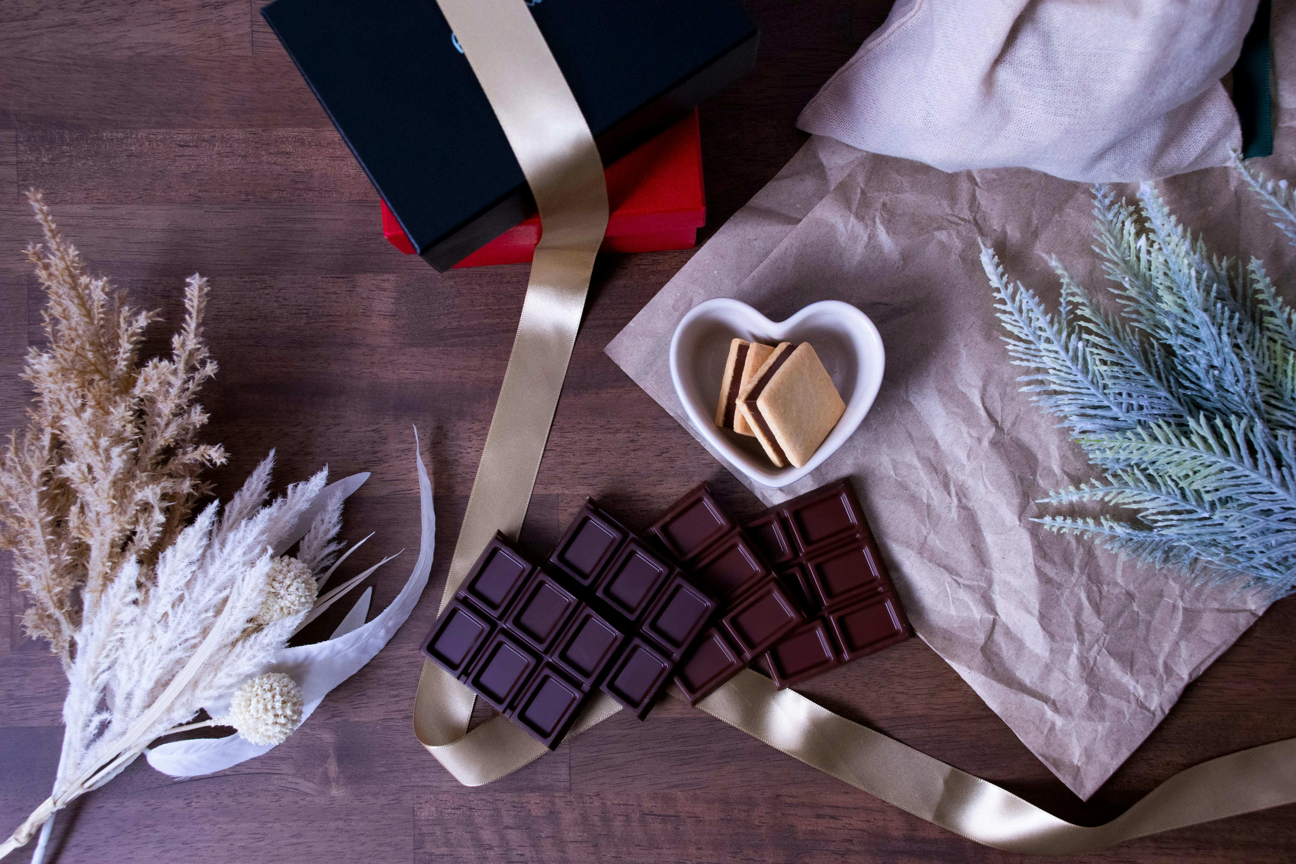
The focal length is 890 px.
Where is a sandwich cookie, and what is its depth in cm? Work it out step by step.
Position in the image: (791, 404)
Opposite edges: (789, 463), (792, 345)
Apparent size = sqrt((792 - 789)^2 + (463 - 345)^2) = 118 px
True size: about 4.2 cm
Distance from the camera = focal length * true size / apparent size = 890 * 4.2 / 118 = 31.7 cm
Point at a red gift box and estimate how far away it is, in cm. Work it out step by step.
Position in the image: (634, 204)
Opposite edges: (401, 250), (701, 180)
Apparent size = sqrt((701 - 401)^2 + (250 - 180)^2) = 308 px
True size: about 11.2 cm
Distance from the camera = focal length * true size / apparent size = 890 * 11.2 / 308 = 32.4 cm
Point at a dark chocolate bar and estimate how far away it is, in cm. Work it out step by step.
Position in the image: (570, 624)
Opposite edges: (428, 655), (708, 596)
Apparent size = sqrt((708 - 428)^2 + (655 - 596)^2) = 286 px
True size: about 11.5 cm
Distance from the camera = focal length * true size / apparent size = 890 * 11.5 / 286 = 35.8 cm
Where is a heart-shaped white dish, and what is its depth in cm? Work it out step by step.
Position in the image: (808, 325)
Opposite edges: (670, 377), (883, 367)
Apparent size = sqrt((883 - 670)^2 + (377 - 367)^2) = 213 px
True size: about 8.0 cm
Distance from the camera = focal length * true size / apparent size = 890 * 8.0 / 213 = 33.4 cm
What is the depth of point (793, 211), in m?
0.36
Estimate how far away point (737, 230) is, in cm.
36.3
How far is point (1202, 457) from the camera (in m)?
0.30
